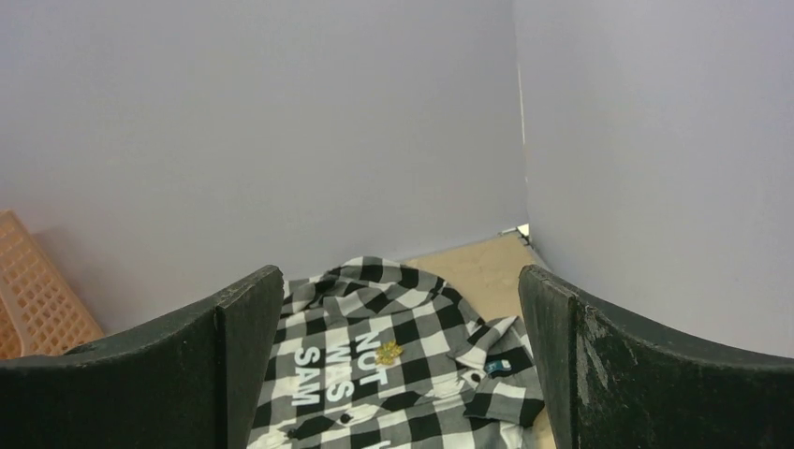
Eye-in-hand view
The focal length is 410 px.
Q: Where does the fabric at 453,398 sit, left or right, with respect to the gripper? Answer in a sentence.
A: To reach the fabric at 453,398, the hand has to go right.
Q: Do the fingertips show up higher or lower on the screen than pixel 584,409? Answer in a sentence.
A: The fingertips are higher in the photo.
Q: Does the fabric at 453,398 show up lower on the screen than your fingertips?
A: Yes.
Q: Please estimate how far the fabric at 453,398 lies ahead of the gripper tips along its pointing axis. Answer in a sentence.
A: Along the gripper's pointing direction, the fabric at 453,398 lies ahead of the fingertips by 66 mm.
